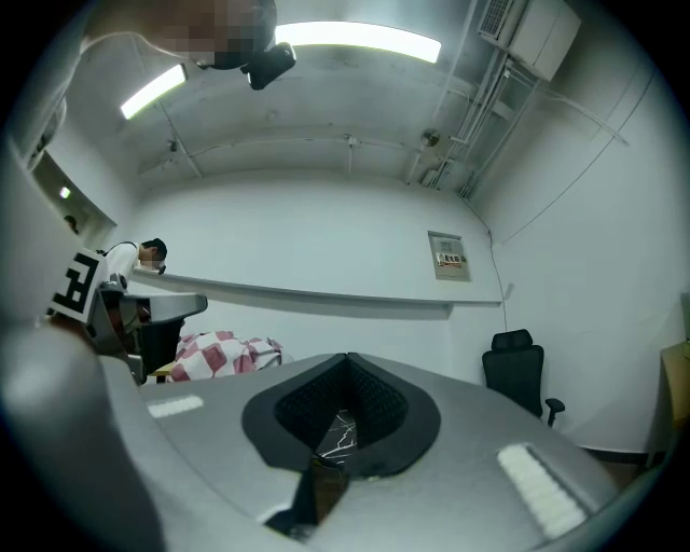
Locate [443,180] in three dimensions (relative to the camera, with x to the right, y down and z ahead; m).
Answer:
(1.222, -1.165, 1.712)

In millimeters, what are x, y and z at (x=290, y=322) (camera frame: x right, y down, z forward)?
(-463, 413, 1259)

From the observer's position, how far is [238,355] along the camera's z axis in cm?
38.6

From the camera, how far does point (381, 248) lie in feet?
4.610

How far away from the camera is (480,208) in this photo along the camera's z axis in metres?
1.657

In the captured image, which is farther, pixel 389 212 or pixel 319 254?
pixel 389 212

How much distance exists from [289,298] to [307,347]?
0.442 metres

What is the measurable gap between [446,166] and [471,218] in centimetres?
70.6

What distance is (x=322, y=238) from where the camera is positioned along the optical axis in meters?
1.410

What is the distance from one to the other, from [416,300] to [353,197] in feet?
3.962

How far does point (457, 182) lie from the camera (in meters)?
1.721

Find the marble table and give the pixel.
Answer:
(337, 431)

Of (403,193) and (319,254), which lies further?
(403,193)

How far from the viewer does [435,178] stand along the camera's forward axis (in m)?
1.707

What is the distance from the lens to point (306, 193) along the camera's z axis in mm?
1634

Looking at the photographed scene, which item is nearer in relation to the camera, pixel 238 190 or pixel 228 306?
pixel 228 306

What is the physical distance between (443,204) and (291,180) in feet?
6.092

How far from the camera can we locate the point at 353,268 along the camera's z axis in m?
1.311
